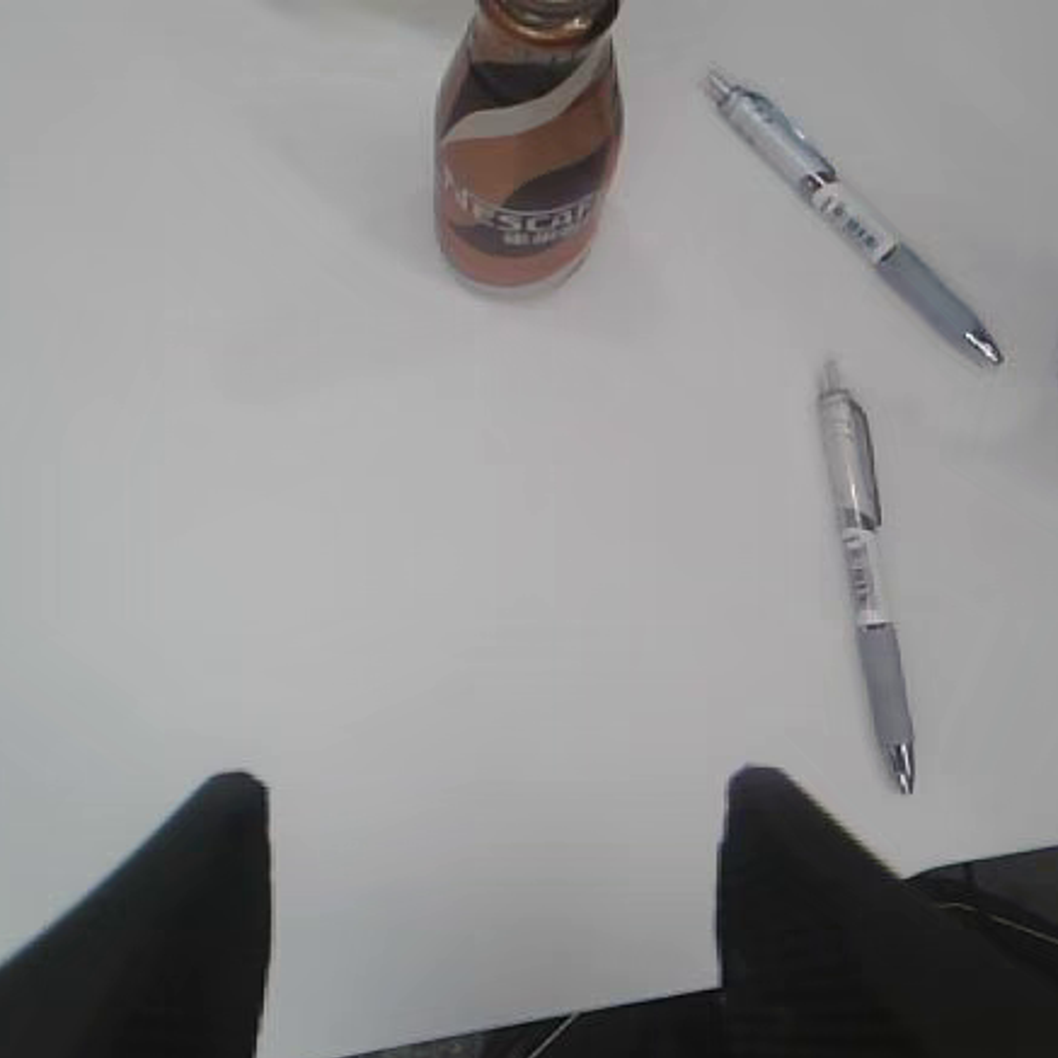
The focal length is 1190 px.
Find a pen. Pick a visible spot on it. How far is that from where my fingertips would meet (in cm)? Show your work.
Where the fingertips would meet: at (498, 856), depth ≈ 12.0 cm
Pen: at (746, 110), depth ≈ 44.1 cm
Forward = object depth - fingertip depth = 44.1 - 12.0 = 32.1 cm
Right of the fingertips ≈ 9.7 cm
Down from the fingertips ≈ -19.1 cm
Straight-line distance = √(forward² + right² + down²) = √(32.1² + 9.7² + (-19.1)²) = 38.6 cm
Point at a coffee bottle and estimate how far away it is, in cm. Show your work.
Pixel: (531, 115)
Edges: (437, 146), (618, 146)
Size in pixels = 618 - 437 = 181 px
True size ≈ 5.3 cm
Distance = focal length · true size / size in pixels = 1190 · 5.3 / 181 = 34.8 cm
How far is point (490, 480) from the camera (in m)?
0.411
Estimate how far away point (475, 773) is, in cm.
39.0
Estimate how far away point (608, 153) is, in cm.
35.2
